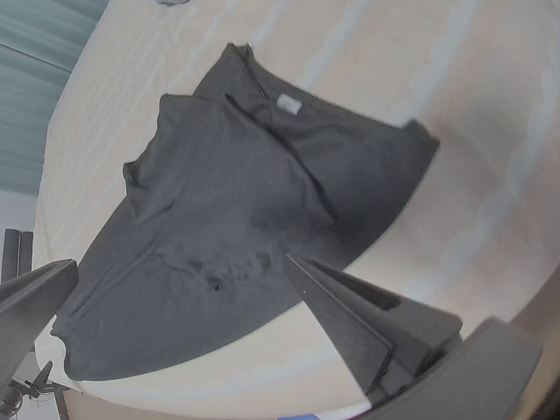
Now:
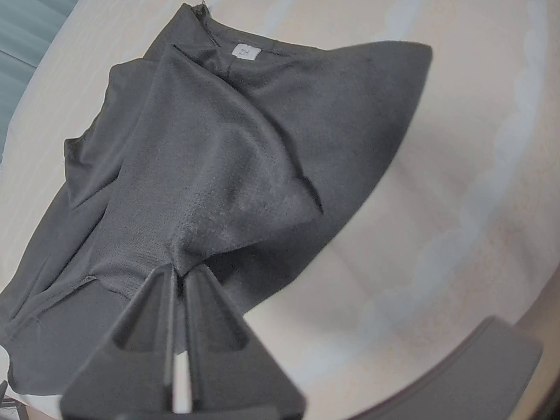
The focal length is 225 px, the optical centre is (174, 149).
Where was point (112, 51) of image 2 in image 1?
[157, 75]
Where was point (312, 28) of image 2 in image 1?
[347, 88]
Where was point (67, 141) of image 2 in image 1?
[126, 165]
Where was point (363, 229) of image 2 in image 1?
[368, 261]
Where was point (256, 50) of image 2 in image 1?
[298, 104]
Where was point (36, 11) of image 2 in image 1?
[64, 16]
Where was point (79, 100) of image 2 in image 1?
[127, 119]
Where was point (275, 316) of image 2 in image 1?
[305, 315]
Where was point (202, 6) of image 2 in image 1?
[247, 47]
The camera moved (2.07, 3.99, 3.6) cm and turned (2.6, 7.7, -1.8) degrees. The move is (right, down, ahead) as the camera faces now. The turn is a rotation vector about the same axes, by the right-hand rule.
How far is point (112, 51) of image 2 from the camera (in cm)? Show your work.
Same point in image 1: (157, 75)
Lens distortion: too large to triangulate
Depth ≈ 30.7 cm
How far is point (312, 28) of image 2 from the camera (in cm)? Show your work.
Same point in image 1: (347, 88)
Lens distortion: too large to triangulate
Depth ≈ 11.2 cm
